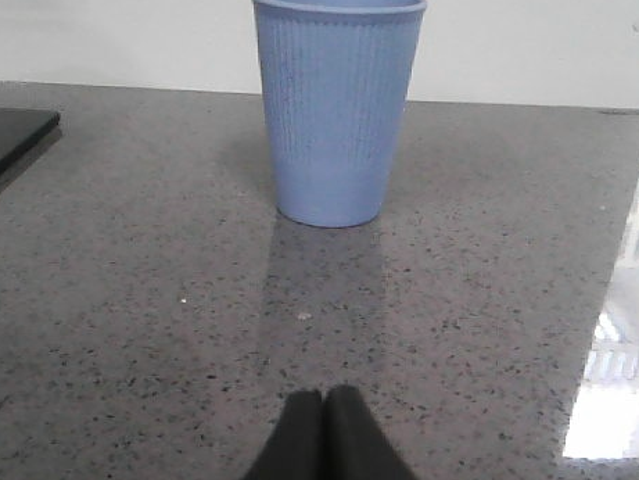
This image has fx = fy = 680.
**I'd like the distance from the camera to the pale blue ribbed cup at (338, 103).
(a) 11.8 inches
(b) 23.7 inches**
(a)

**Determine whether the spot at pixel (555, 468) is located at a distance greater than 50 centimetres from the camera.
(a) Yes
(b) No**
(b)

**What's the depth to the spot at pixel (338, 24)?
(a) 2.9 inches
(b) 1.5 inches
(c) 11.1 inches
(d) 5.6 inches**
(c)

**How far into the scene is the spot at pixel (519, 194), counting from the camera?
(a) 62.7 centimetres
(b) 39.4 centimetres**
(b)

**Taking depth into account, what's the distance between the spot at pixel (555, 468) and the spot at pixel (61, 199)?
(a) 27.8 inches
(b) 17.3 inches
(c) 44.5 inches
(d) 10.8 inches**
(d)

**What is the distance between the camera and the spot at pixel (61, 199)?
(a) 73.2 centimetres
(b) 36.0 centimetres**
(b)

